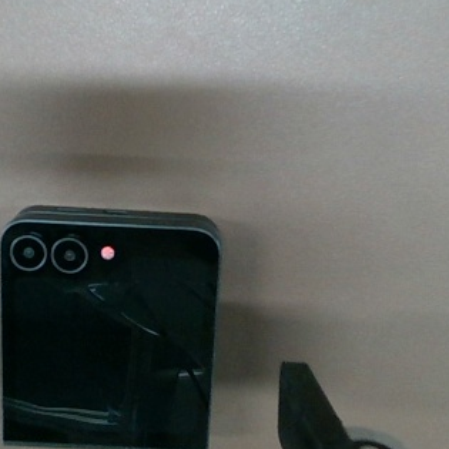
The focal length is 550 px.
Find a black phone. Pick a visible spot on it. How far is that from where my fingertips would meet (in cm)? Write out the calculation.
Where the fingertips would meet: at (118, 373), depth ≈ 16.4 cm
Black phone: at (109, 287), depth ≈ 17.6 cm
Ahead = object depth - fingertip depth = 17.6 - 16.4 = 1.2 cm
Right of the fingertips ≈ -0.4 cm
Down from the fingertips ≈ -2.3 cm
Straight-line distance = sqrt(ahead^2 + right^2 + down^2) = sqrt(1.2^2 + (-0.4)^2 + (-2.3)^2) = 2.6 cm
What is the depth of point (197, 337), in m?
0.179
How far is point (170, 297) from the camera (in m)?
0.176
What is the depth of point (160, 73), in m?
0.177
